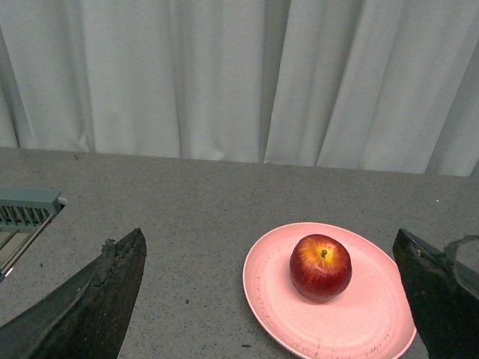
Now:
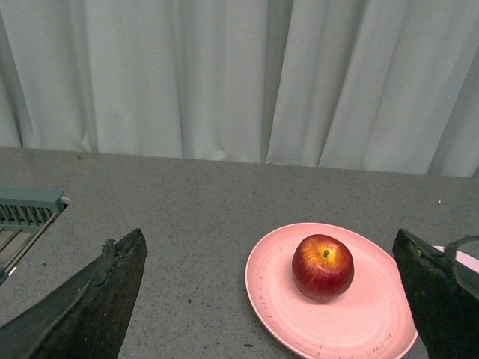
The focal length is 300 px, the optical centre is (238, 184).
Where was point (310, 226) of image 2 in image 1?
[307, 226]
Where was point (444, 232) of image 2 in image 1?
[442, 231]
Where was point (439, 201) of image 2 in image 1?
[437, 200]
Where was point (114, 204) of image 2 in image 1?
[112, 204]
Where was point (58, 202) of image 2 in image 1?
[54, 202]
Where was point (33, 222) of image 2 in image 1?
[30, 223]
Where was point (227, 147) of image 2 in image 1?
[225, 147]
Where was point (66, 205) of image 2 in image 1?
[63, 205]
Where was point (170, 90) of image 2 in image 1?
[167, 89]
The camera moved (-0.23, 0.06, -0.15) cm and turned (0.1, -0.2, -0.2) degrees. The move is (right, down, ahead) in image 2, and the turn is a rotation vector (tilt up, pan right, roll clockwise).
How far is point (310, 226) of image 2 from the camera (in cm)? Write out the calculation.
Same point in image 1: (307, 226)
Lens distortion: small
Without the rotation = (307, 226) rotated by (-0.1, 0.2, 0.2) degrees = (308, 227)
Disparity in x = 308 - 310 = -2 px, too small to triangulate
Depth ≈ 49.2 cm
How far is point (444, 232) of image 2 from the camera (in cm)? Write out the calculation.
Same point in image 1: (442, 231)
Lens distortion: small
Without the rotation = (442, 231) rotated by (-0.1, 0.2, 0.2) degrees = (443, 232)
Disparity in x = 443 - 444 = -1 px, too small to triangulate
Depth ≈ 54.6 cm
